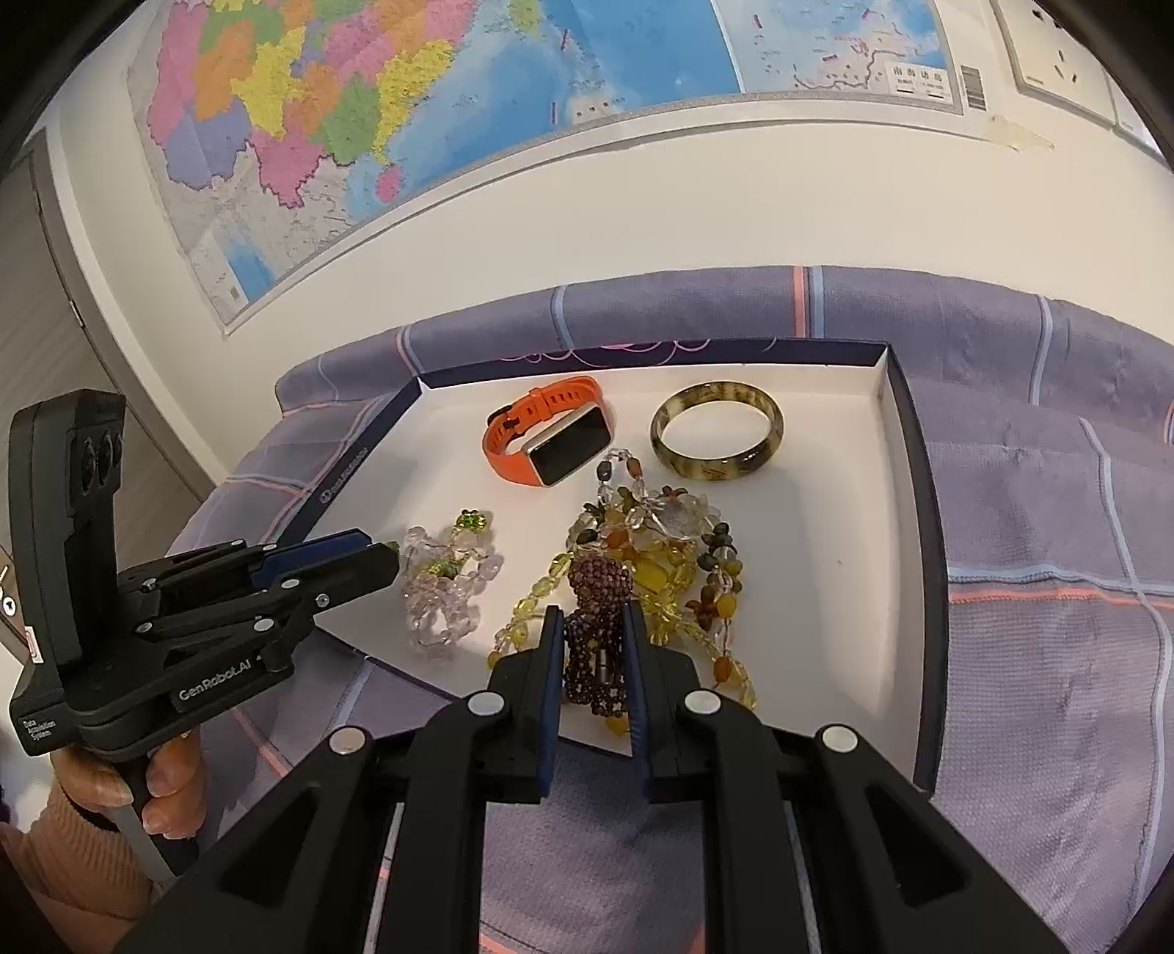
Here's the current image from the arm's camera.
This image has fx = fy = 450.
[INFO] farther one between the tray seen at [837, 531] and the orange smartwatch seen at [556, 452]: The orange smartwatch
[INFO] the orange smartwatch seen at [556, 452] est. width: 2.4 inches
[INFO] Euclidean the tray seen at [837, 531]–the orange smartwatch seen at [556, 452]: 4.9 inches
